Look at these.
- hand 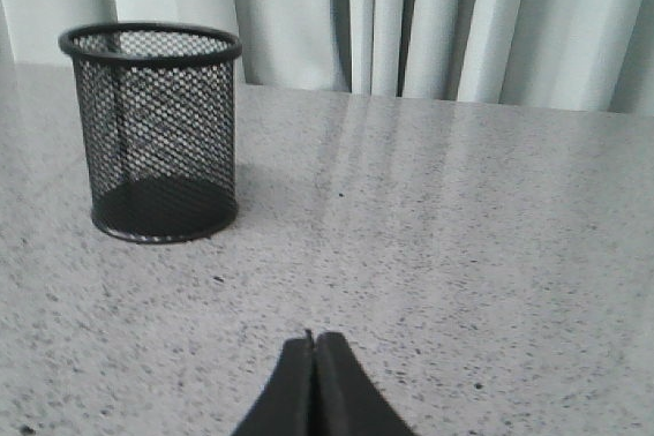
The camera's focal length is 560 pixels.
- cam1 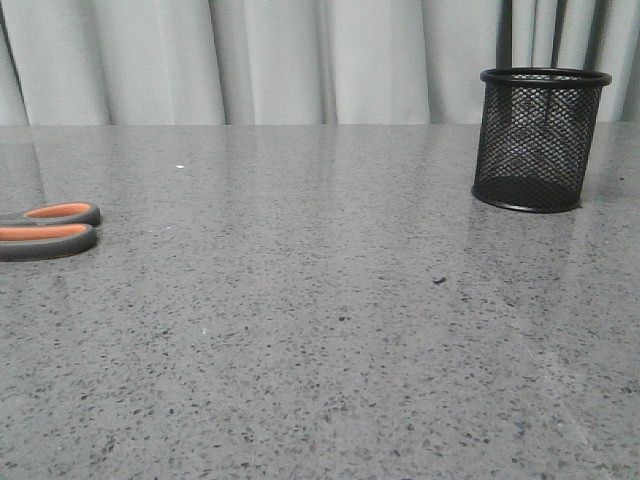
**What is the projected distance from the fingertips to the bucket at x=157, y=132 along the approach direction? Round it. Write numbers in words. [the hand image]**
seventeen centimetres

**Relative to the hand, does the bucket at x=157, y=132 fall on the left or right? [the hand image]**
left

